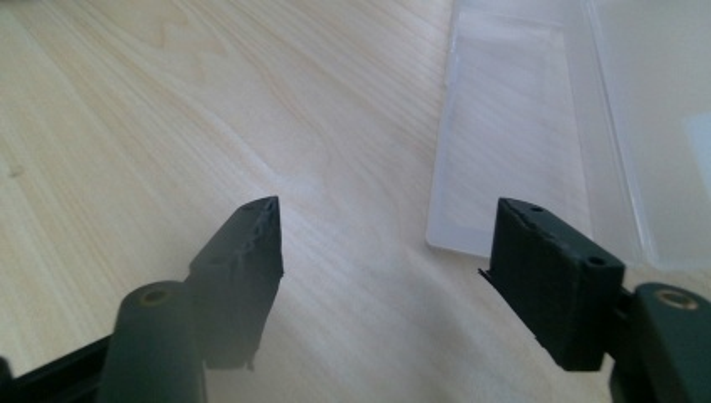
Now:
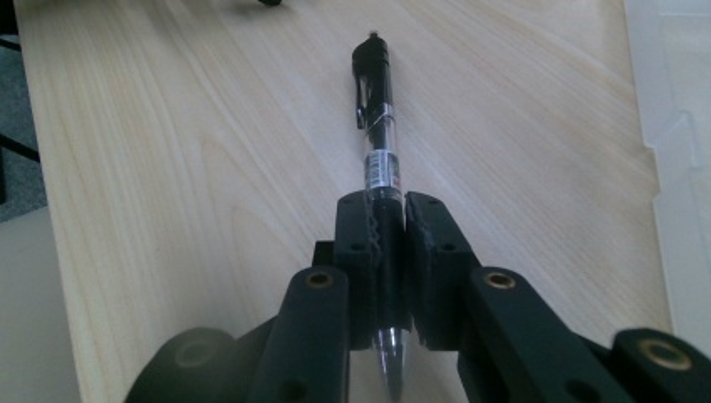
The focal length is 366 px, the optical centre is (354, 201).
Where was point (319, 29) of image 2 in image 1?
out of view
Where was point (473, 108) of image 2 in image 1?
[106, 189]
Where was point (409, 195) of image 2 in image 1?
on the gripper
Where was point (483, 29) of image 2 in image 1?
[144, 105]
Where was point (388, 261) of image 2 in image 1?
moved
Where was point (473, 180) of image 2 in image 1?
[80, 268]
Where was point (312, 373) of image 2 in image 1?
on the gripper
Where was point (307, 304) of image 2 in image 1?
on the gripper
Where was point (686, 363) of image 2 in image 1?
on the gripper
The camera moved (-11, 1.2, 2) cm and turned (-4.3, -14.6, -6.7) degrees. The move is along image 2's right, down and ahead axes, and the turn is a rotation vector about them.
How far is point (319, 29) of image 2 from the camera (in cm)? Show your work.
Same point in image 1: out of view, so can't triangulate
Depth ≈ 18.7 cm
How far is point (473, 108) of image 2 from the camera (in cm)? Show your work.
Same point in image 1: (106, 189)
Lens distortion: small
Corrected for the turn = (106, 189) rotated by (4.3, 14.6, 6.7) degrees = (227, 144)
Shift in x = 227 - 473 = -246 px
Pixels from centre = 227 - 354 = -127 px
Depth = (focal length * move right - pixels from centre * move ahead) / shift = (366 * (-11) - (-127) * 2) / (-246) = (-4026 - (-254)) / (-246) = -3772 / (-246) = 15.3 cm
